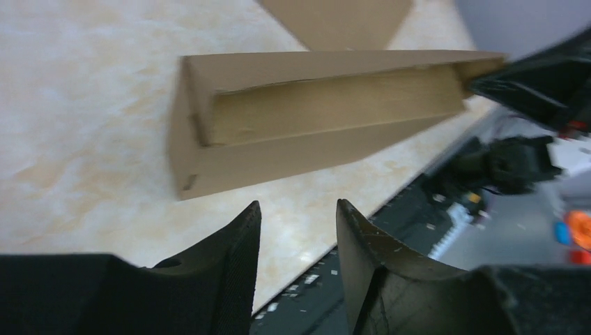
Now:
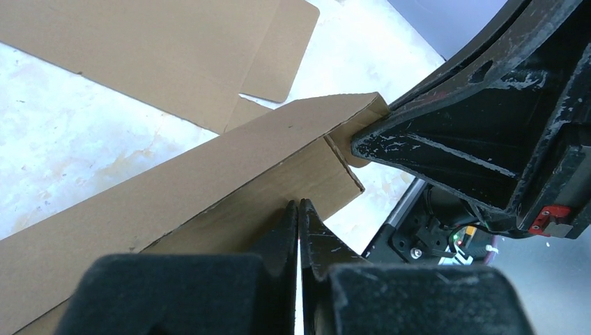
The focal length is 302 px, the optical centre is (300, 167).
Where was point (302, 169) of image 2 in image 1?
[445, 89]
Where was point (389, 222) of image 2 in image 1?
[426, 172]
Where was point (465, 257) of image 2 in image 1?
[466, 214]
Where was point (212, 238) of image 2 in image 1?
[406, 105]
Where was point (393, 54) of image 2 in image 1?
hidden
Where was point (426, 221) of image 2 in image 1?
[451, 179]
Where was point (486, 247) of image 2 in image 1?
[479, 212]
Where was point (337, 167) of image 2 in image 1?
[459, 95]
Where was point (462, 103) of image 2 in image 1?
[550, 70]
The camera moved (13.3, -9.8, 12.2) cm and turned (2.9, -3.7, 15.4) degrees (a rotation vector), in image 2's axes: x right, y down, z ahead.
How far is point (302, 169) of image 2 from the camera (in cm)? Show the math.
In image 1: (445, 89)
Lens distortion: small
Corrected for the turn = (445, 89) rotated by (-2.9, 3.7, -15.4) degrees = (442, 64)
Parallax in x = 442 − 302 = 140 px
Pixels from centre = 442 − 300 = 142 px
Depth = (focal length × move right − pixels from centre × move ahead) ÷ parallax = (302 × 13.3 − 142 × 12.2) ÷ 140 = (4016.6 − 1732.4) ÷ 140 = 2284.2 ÷ 140 = 16.3 cm
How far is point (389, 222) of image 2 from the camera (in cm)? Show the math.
In image 1: (426, 172)
Lens distortion: small
Corrected for the turn = (426, 172) rotated by (-2.9, 3.7, -15.4) degrees = (448, 150)
Parallax in y = 150 − 222 = -72 px
Pixels from centre = 150 − 167 = -17 px
Depth = (focal length × move down − pixels from centre × move ahead) ÷ parallax = (302 × (-9.8) − (-17) × 12.2) ÷ (-72) = (-2959.6 − (-207.4)) ÷ (-72) = -2752.2 ÷ (-72) = 38.2 cm
